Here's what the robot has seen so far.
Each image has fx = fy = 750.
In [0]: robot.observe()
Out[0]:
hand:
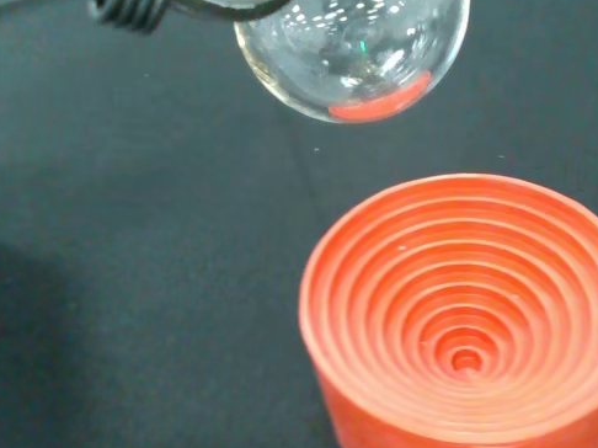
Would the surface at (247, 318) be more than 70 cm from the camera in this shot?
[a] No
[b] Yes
a
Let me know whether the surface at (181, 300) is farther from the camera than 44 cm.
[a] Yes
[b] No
b
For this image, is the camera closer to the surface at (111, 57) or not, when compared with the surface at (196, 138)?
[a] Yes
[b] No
b
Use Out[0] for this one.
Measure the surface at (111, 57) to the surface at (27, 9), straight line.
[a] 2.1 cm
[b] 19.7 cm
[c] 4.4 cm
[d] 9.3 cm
d
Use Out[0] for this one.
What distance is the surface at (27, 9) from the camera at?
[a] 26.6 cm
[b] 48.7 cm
b
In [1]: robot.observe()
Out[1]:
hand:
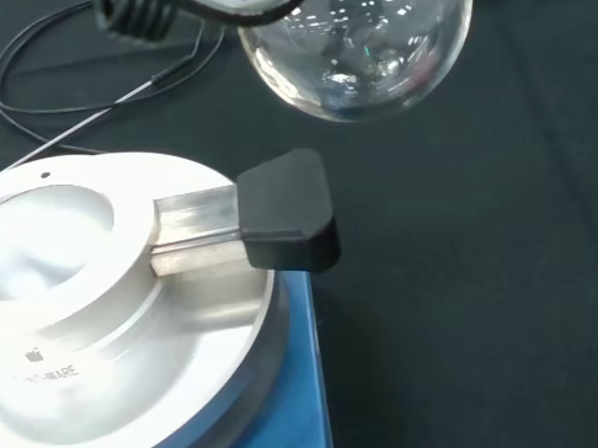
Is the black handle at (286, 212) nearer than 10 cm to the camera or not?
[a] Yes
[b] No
b
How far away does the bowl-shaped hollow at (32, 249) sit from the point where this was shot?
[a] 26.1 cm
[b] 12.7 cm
a
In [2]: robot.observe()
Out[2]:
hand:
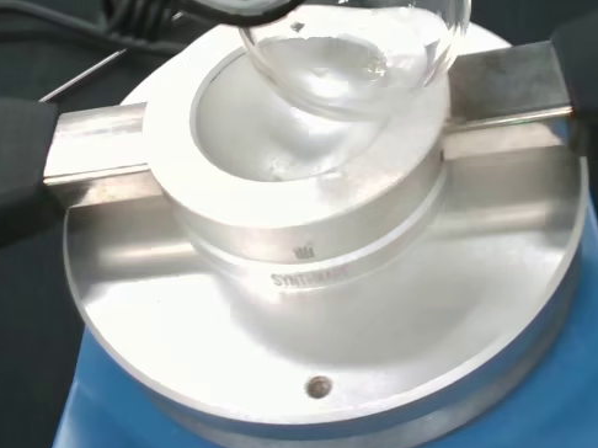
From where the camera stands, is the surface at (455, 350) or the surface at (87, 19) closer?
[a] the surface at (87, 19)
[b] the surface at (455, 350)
b
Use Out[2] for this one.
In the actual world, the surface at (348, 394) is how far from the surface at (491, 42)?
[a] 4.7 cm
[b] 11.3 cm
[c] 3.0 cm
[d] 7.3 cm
b
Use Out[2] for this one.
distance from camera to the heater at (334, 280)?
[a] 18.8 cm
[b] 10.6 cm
a
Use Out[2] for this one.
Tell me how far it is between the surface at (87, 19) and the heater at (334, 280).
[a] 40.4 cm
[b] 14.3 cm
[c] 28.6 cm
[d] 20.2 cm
c
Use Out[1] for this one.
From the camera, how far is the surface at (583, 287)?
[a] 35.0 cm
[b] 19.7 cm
a
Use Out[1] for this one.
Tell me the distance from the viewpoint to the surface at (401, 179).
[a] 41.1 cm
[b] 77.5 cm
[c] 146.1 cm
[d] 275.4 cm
a
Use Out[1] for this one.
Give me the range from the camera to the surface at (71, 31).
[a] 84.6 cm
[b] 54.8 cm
b
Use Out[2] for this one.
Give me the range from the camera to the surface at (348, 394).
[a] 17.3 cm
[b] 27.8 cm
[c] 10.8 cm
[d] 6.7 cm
a
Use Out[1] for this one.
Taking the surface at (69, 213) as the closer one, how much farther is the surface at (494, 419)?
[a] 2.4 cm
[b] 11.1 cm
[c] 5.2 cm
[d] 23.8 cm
c
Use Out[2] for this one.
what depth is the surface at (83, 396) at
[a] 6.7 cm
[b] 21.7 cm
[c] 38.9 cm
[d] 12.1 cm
b
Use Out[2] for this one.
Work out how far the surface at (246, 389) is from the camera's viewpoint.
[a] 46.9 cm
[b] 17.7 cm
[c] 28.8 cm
b
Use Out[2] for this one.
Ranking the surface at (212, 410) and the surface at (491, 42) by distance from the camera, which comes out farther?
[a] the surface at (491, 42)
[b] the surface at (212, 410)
a
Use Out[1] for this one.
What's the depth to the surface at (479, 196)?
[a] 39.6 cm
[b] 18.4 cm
a
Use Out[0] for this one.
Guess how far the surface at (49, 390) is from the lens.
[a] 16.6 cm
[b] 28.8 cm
b
